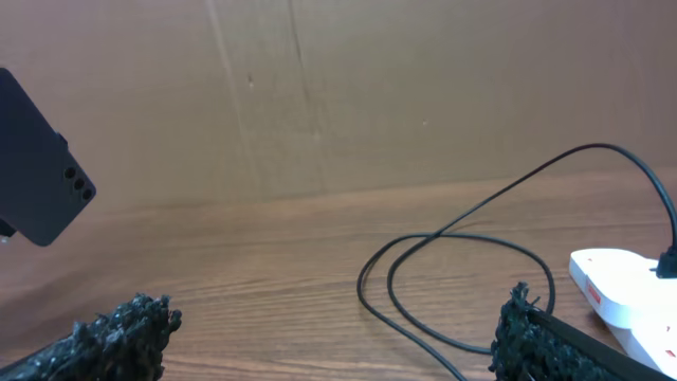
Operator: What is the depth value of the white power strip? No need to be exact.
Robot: 0.25 m.
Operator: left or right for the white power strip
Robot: Right.
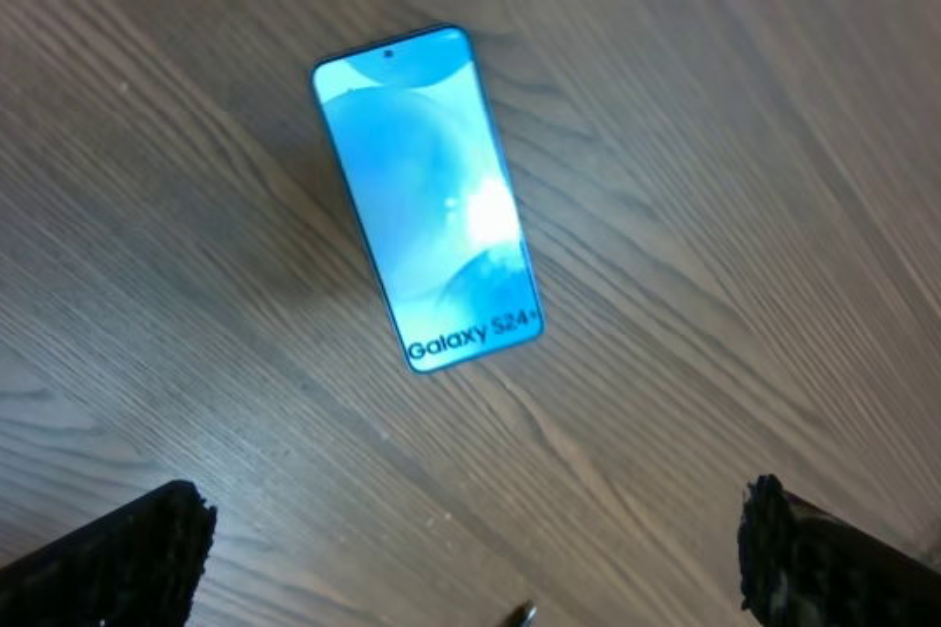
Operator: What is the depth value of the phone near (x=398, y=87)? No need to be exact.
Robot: 0.26 m.
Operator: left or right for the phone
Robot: Left.
